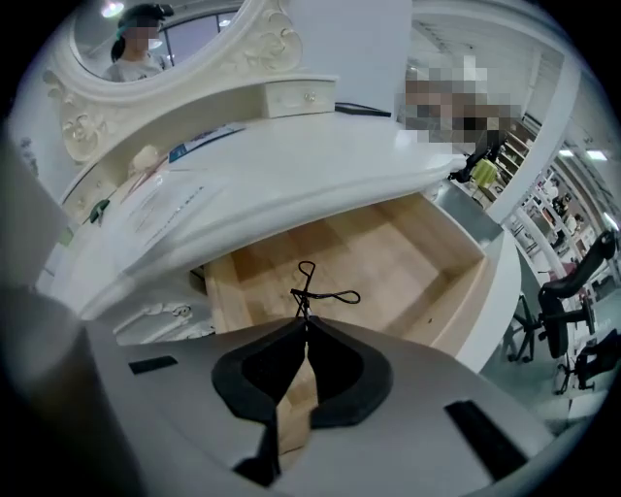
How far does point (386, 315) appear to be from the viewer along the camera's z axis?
161 mm

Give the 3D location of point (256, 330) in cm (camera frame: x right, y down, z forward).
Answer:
(-3.5, 5.3, 8.1)

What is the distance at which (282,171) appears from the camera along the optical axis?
0.352 ft

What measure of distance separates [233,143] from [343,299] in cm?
25.5

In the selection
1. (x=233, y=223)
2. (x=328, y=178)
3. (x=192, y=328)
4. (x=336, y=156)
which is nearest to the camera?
(x=233, y=223)

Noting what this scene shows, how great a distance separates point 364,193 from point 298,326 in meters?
0.110

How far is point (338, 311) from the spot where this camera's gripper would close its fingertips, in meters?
0.077

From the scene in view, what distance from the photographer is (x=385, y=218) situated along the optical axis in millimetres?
249

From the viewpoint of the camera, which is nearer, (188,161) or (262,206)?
(262,206)

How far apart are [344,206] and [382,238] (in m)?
0.151

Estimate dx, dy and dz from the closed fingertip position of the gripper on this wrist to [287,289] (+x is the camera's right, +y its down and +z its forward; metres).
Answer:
(-0.024, 0.003, 0.076)

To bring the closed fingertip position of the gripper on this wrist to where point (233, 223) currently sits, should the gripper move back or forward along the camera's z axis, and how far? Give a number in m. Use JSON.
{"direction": "back", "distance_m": 0.026}

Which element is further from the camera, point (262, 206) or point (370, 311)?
point (370, 311)

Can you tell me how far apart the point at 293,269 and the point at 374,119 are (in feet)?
1.214

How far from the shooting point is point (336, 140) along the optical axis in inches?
6.03

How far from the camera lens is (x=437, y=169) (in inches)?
5.01

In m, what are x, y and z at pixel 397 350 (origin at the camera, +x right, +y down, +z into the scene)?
(0.043, 0.053, 0.059)

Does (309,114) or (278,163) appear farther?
(309,114)

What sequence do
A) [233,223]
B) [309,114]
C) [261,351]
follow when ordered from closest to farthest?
[261,351], [233,223], [309,114]

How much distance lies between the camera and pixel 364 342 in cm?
6.9

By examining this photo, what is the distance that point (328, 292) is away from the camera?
0.589ft

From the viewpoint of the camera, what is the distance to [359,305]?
0.171 m

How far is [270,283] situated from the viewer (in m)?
0.186

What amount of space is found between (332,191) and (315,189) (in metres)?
0.012

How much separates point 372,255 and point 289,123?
26.2 cm

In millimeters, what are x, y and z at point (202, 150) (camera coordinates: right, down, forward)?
(-158, -137, 159)

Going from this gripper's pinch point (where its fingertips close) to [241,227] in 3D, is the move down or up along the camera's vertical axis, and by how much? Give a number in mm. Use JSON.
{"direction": "up", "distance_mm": 64}
